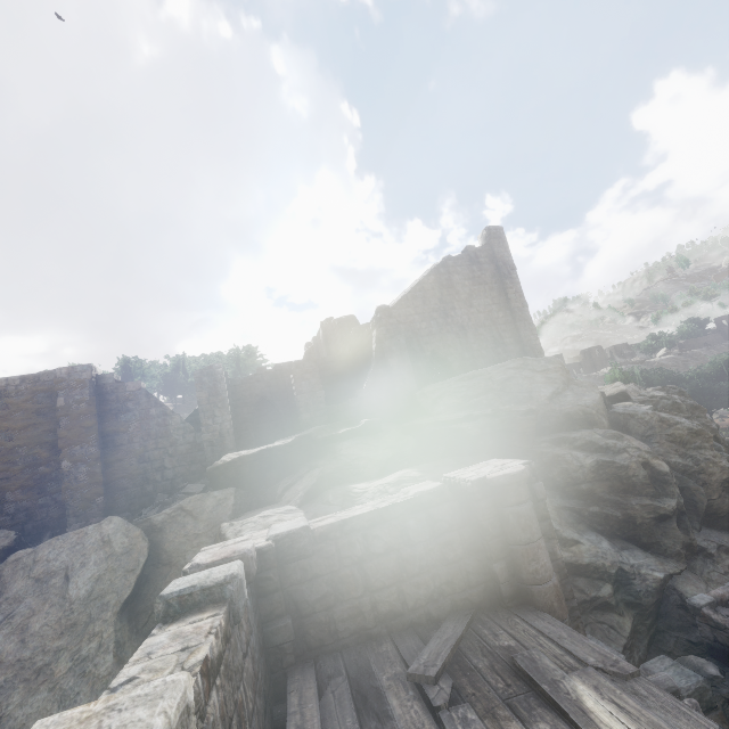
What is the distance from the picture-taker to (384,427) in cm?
1795

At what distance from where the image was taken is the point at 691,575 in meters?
11.0

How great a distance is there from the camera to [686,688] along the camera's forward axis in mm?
6527

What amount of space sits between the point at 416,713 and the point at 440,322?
19908 mm

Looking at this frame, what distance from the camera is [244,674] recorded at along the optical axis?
365cm

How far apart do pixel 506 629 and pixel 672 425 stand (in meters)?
14.1

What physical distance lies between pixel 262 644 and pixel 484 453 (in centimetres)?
1086

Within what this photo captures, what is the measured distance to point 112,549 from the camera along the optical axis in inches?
433

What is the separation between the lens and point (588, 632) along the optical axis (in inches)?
349

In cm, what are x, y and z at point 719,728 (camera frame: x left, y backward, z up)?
(-326, -335, -334)

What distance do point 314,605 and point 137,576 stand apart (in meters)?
7.95

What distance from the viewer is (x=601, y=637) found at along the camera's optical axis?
8820mm

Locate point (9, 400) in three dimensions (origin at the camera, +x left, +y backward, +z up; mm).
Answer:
(14921, -15328, -1509)

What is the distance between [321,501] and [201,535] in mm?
4038

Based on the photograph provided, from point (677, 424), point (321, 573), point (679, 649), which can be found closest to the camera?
point (321, 573)

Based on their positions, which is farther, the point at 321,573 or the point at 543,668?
the point at 321,573

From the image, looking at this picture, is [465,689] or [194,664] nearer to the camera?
[194,664]

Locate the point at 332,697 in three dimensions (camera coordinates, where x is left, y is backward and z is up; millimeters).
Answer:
(403, -4527, -4138)

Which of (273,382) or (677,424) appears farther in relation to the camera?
(273,382)

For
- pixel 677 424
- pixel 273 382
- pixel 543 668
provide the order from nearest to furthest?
pixel 543 668, pixel 677 424, pixel 273 382

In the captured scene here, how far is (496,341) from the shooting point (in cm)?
2323

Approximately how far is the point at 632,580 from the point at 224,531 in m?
11.3

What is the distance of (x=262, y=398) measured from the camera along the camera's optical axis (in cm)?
2319
